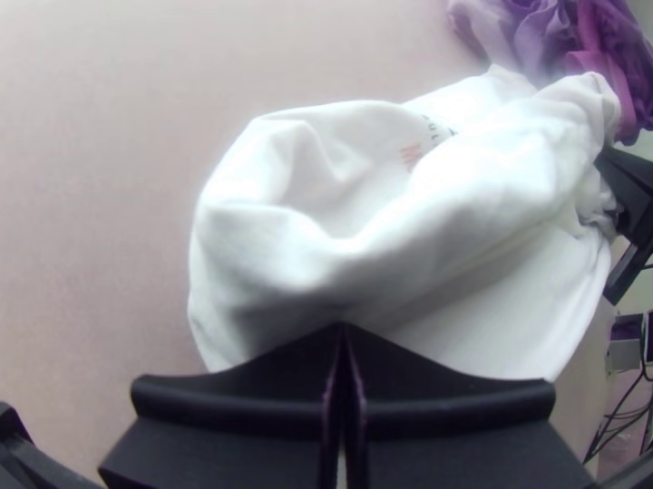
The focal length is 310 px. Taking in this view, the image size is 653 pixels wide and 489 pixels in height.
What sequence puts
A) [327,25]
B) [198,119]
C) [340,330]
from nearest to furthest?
[340,330], [198,119], [327,25]

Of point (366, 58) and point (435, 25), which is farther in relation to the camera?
point (435, 25)

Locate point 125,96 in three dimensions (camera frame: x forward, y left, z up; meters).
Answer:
(0.104, 0.087, 0.064)

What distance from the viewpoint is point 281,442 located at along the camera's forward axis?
0.125 ft

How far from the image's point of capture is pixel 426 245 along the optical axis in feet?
0.34

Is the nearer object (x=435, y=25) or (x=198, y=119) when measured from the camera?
(x=198, y=119)

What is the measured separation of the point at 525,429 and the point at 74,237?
0.14 m

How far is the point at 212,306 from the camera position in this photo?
0.10 metres

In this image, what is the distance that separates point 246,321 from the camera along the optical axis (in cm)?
9.6

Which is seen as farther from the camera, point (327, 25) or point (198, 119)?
point (327, 25)

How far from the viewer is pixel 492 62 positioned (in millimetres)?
231

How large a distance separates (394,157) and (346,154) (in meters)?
0.02

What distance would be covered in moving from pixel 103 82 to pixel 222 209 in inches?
3.62

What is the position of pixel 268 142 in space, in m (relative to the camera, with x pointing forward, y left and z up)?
(0.109, 0.022, 0.037)

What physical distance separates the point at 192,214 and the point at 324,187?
0.05 metres

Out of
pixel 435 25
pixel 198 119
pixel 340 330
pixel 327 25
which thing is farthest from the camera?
pixel 435 25

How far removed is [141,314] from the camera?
0.314ft

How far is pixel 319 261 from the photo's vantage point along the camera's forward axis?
9.3 centimetres

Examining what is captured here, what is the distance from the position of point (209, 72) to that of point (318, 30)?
7.5 centimetres

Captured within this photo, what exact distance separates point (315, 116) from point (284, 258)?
6.4 cm

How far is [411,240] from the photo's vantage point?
100 mm

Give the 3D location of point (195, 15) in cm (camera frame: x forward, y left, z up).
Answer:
(12.2, 7.1, 12.2)

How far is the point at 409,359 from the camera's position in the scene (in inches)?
2.54
